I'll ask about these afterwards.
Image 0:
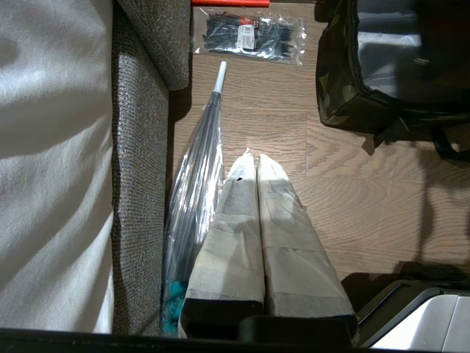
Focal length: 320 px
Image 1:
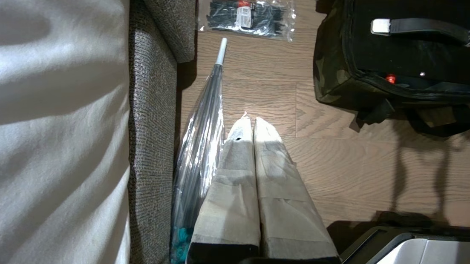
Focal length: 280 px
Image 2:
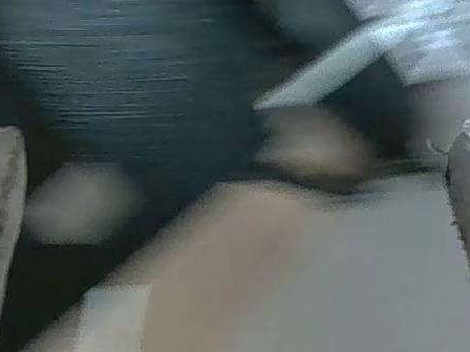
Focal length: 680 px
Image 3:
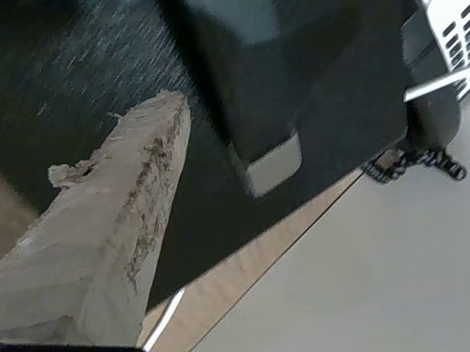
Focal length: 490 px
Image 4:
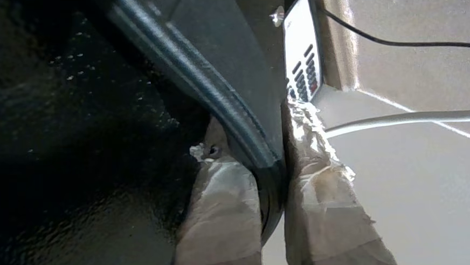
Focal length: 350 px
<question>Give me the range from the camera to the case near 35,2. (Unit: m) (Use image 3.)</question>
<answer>0.144 m</answer>
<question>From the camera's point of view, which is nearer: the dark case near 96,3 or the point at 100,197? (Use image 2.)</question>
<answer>the dark case near 96,3</answer>
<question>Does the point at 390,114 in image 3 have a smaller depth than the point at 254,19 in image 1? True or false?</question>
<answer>true</answer>
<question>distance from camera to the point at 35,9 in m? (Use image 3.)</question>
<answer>0.145 m</answer>
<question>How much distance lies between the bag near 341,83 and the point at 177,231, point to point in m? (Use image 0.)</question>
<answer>0.379 m</answer>
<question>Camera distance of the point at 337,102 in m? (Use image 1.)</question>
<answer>0.636 m</answer>
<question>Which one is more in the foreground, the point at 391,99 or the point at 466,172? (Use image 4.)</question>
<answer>the point at 466,172</answer>
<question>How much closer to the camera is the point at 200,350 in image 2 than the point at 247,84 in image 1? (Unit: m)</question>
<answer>0.127 m</answer>
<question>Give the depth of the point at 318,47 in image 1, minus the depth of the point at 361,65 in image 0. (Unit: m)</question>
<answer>0.146 m</answer>
